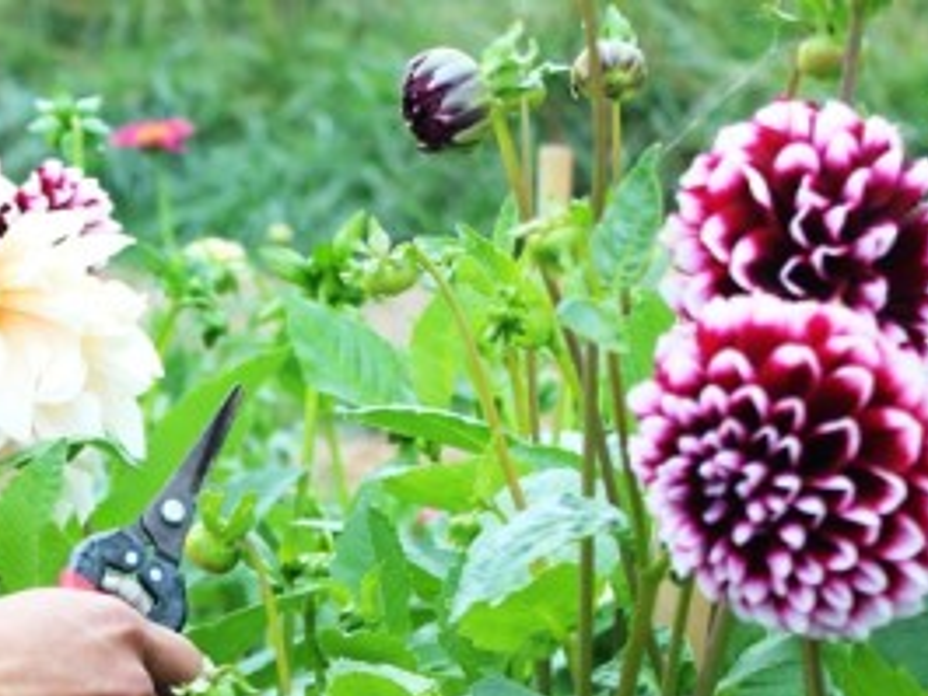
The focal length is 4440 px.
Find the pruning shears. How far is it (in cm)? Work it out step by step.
Position in the image: (155, 536)
Edges: (117, 596), (239, 389)
Apparent size = sqrt((239 - 117)**2 + (596 - 389)**2) = 240 px
Actual size ~ 9.1 cm
Depth = focal length * actual size / apparent size = 4440 * 9.1 / 240 = 168.3 cm
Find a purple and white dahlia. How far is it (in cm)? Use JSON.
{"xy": [803, 466], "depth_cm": 122.7}
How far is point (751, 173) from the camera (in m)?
1.28
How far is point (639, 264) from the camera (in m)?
1.39
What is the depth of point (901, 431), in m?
1.22
